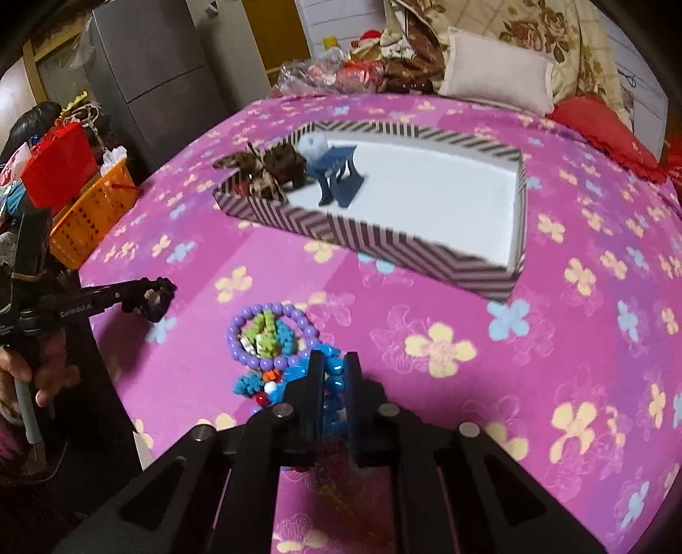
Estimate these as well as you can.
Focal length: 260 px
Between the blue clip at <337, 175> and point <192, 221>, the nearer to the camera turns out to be the blue clip at <337, 175>.
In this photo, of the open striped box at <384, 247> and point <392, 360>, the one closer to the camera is point <392, 360>.
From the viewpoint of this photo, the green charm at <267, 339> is one hundred seventy millimetres away.
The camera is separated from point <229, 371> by one hundred seventy-eight millimetres.
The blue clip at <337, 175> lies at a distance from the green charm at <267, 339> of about one hundred eighty-three millimetres.
